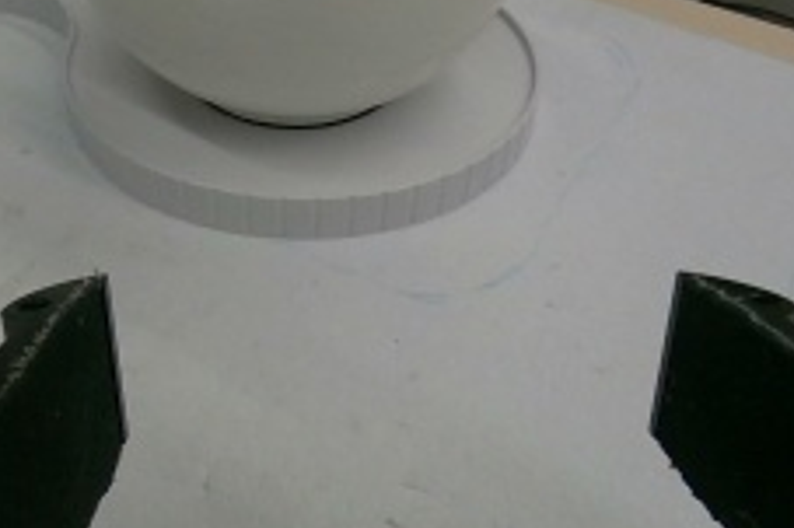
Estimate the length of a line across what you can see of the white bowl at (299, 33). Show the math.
Physical size ≈ 10.0 cm
Edges: (117, 34), (473, 34)
Apparent size = 473 - 117 = 356 px
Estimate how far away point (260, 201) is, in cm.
22.2
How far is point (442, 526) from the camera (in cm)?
17.1
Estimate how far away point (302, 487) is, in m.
0.176
